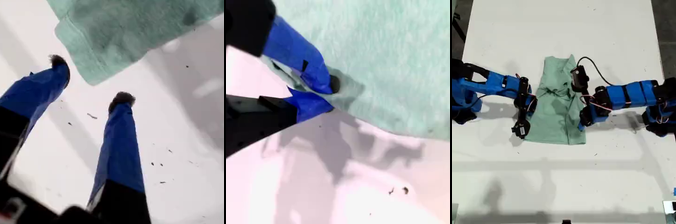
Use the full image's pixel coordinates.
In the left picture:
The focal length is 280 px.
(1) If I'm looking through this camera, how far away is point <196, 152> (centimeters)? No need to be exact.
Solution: 23 cm
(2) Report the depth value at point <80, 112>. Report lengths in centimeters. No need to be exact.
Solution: 24 cm
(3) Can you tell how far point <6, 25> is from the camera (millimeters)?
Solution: 219 mm
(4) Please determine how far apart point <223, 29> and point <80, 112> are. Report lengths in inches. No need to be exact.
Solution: 5 in
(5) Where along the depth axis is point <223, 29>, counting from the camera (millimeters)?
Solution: 162 mm
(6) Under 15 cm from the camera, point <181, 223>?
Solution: No
